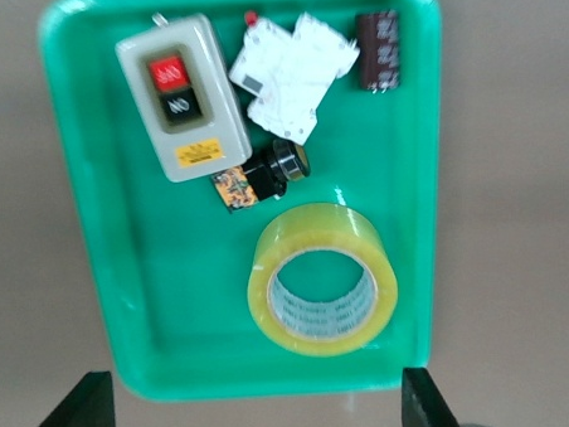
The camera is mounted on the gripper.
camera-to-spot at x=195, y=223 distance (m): 0.395
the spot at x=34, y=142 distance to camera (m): 0.371
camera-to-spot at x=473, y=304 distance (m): 0.424
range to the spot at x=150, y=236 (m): 0.400
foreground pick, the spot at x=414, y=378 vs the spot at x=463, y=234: spot at x=414, y=378
